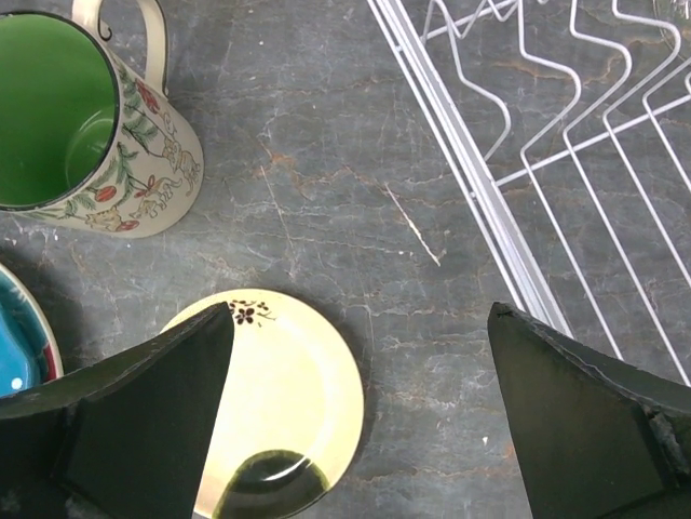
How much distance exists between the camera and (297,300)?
31.6 cm

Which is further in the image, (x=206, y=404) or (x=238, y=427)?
(x=238, y=427)

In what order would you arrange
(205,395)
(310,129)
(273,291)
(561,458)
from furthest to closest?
1. (310,129)
2. (273,291)
3. (205,395)
4. (561,458)

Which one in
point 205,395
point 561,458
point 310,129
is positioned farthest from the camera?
point 310,129

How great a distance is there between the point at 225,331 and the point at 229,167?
8.62 inches

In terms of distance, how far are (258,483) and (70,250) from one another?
0.694 feet

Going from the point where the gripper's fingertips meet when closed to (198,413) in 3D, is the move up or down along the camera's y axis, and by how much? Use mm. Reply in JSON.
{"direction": "down", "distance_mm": 22}

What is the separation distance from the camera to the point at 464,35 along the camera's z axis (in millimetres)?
329

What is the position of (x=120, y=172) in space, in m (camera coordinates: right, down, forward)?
(-0.115, -0.045, 0.244)

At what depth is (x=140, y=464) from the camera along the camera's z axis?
90 millimetres

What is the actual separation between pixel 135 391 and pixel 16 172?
10.06 inches

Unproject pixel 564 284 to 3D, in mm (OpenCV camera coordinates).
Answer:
(150, 17, 313)

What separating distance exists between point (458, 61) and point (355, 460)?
11.32 inches

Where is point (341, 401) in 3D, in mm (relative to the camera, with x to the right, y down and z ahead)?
(-2, 93, 306)

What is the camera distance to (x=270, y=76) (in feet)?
1.118

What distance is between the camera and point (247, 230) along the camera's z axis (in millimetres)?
333

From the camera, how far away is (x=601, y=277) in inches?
12.24

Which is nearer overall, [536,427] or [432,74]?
[536,427]

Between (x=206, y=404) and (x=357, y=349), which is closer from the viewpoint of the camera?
(x=206, y=404)

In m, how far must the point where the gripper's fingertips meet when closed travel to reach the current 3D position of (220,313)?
0.043

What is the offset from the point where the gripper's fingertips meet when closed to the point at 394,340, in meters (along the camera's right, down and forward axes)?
(0.029, 0.038, 0.170)

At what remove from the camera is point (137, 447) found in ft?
0.292

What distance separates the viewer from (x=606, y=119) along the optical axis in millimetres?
318

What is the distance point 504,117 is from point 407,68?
7.7 cm

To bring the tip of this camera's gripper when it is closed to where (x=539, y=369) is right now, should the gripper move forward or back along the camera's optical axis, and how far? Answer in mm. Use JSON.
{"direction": "back", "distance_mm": 43}

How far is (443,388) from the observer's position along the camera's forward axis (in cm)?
31.4

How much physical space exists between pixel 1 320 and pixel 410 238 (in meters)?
0.267
